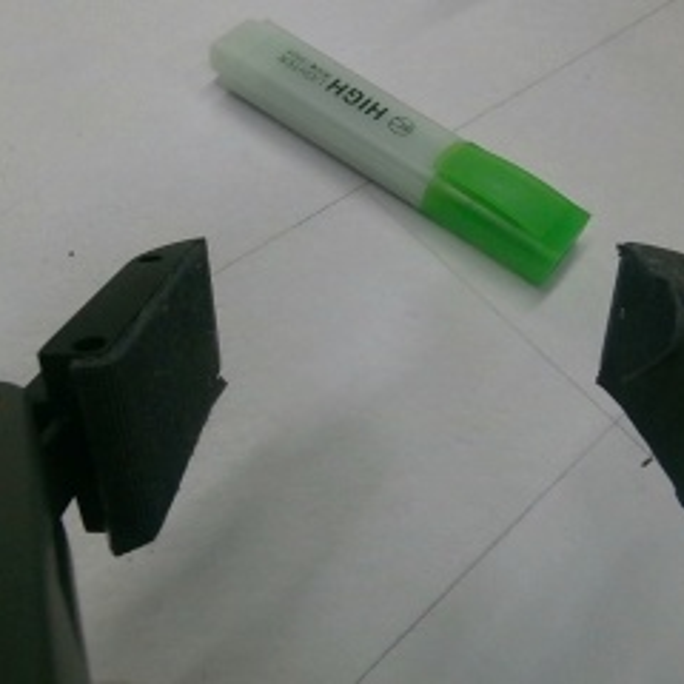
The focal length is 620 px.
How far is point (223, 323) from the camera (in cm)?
15.0
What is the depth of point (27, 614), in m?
0.05
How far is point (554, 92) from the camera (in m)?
0.20
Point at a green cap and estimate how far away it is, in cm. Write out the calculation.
Location: (497, 206)
Endpoints: (438, 169), (567, 252)
Size in pixels = √((567 − 438)² + (252 − 169)²) = 153 px
Physical size ≈ 4.0 cm
Depth = focal length × physical size / size in pixels = 620 × 4.0 / 153 = 16.2 cm
